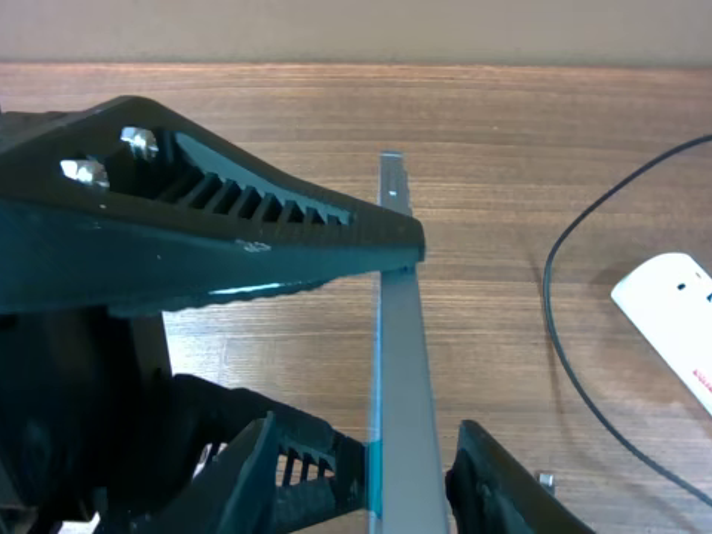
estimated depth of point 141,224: 0.080 m.
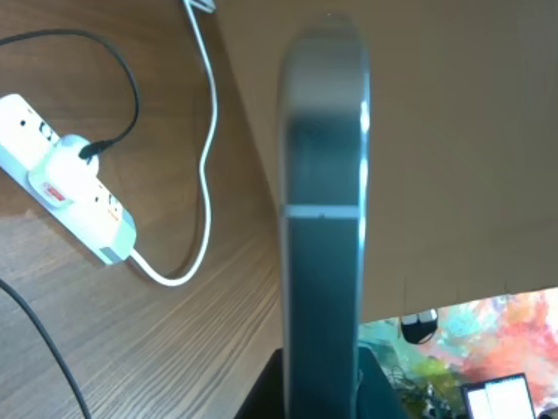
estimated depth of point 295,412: 0.066 m.
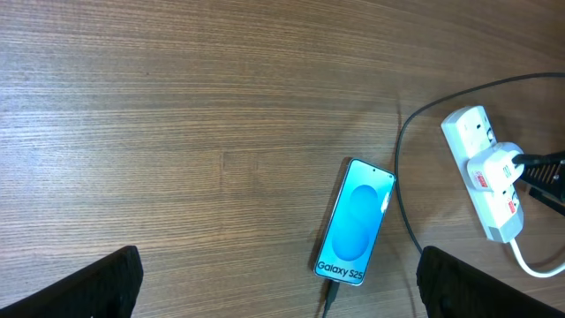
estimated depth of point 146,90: 0.278 m.
